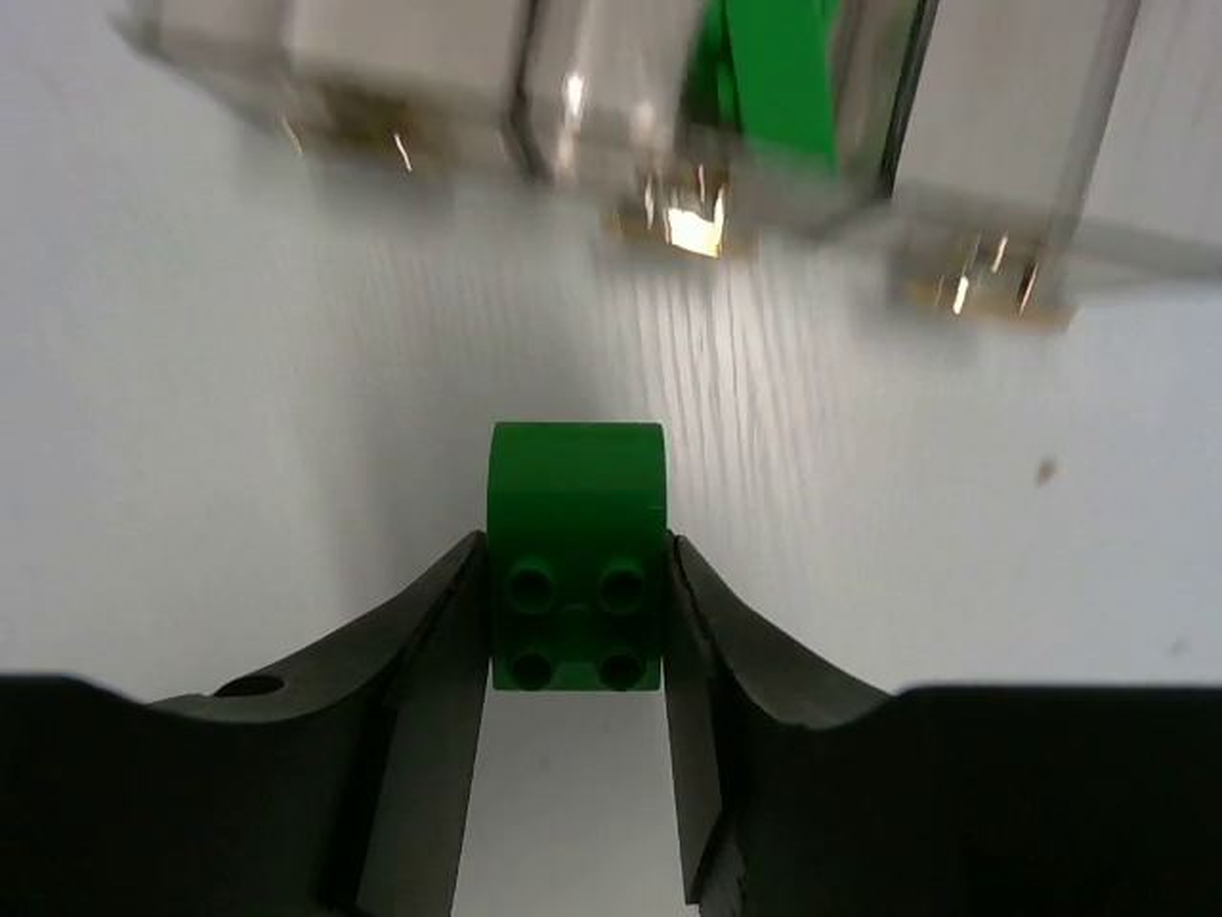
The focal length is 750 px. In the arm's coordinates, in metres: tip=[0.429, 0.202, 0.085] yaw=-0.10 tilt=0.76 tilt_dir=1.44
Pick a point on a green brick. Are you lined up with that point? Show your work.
Green brick: at (575, 488)
Going straight down, the gripper lands at: (580, 553)
Error right in the picture ≈ -0.001 m
Error up in the picture ≈ 0.015 m
Picture right, in the arm's axes = (cos(yaw), sin(yaw)) = (cos(-0.10), sin(-0.10)) = (0.995, -0.100)
Picture up, in the arm's axes = (-sin(yaw), cos(yaw)) = (0.100, 0.995)
Move = error right · picture right + error up · picture up = -0.001 · (0.995, -0.100) + 0.015 · (0.100, 0.995) = (0.001, 0.015) m
Target = tip + move = (0.429, 0.202) + (0.001, 0.015) = (0.430, 0.217) m
Length of the move = √(0.001² + 0.015²) = 0.015 m
Lined up (within 0.02 m)? 0.015 < 0.02, so yes
